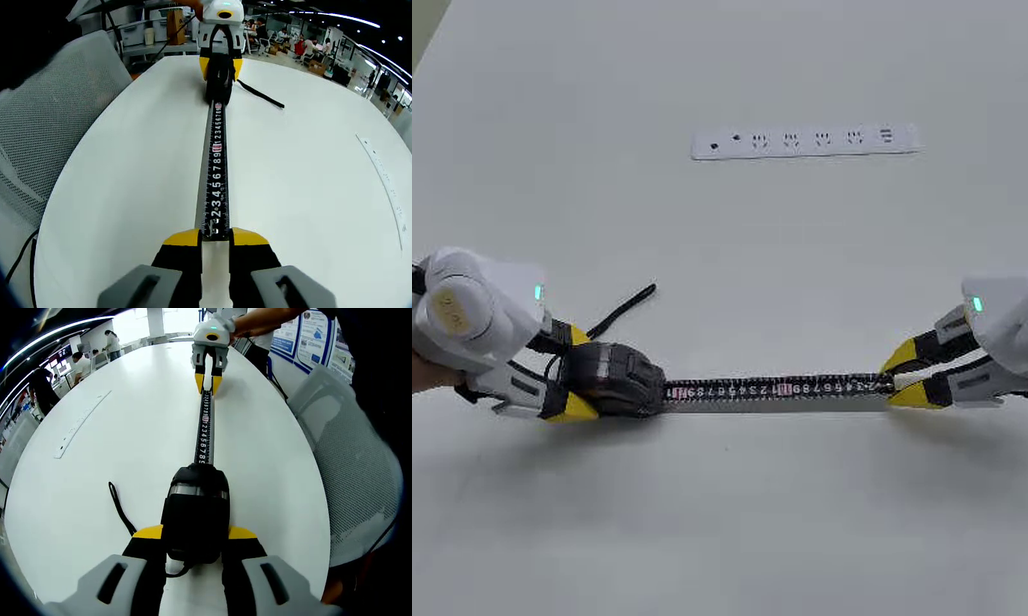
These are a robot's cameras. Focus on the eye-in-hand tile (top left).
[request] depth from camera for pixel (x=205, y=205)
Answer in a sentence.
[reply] Pixel (x=205, y=205) sits about 13.6 centimetres away.
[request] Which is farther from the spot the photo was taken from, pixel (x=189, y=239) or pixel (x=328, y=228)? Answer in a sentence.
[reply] I think pixel (x=328, y=228).
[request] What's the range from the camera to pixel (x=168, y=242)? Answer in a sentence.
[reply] That's 8.1 centimetres.
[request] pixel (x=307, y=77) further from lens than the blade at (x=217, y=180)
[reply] yes
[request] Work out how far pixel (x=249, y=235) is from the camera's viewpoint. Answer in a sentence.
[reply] It's about 8.5 centimetres away.
